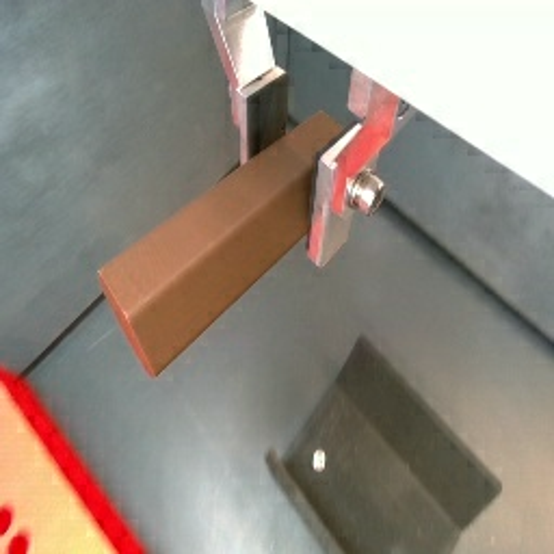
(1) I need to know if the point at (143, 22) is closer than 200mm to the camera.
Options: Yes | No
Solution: No
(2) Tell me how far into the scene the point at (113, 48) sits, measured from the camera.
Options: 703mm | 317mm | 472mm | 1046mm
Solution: 317mm
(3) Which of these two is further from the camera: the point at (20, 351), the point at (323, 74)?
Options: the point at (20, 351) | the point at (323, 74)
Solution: the point at (323, 74)
